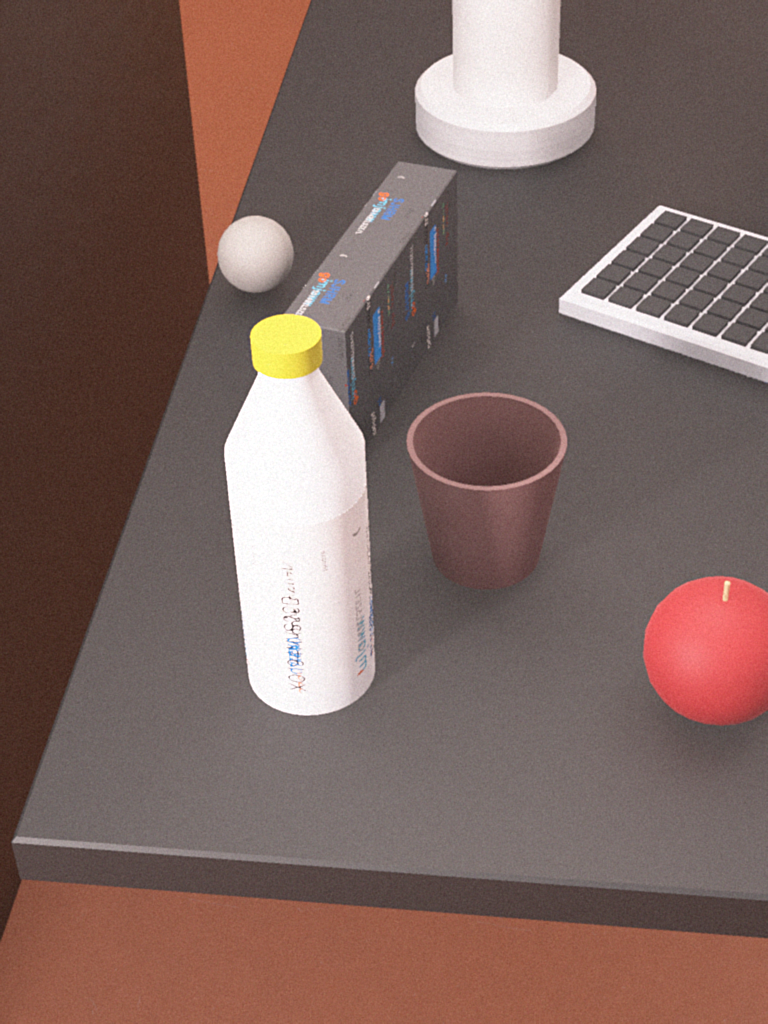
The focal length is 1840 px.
Compute the depth of the cup near x=486, y=454 in camera coordinates. (in mm)
969

Please tell me whether the spot at x=758, y=242 or the bottle near x=300, y=528 is farther from the camera.
spot at x=758, y=242

Which of the spot at x=456, y=507 and the ball near x=255, y=254 is the camera farther from?
ball near x=255, y=254

need distance the box near x=386, y=290 to the ball near x=255, y=254
(in mm)
149

Estimate depth: the spot at x=665, y=240. (in mm)
1178

Is it more than 2000 millimetres from the camera to the box near x=386, y=290? Write 1 for yes and 0 for no.
0

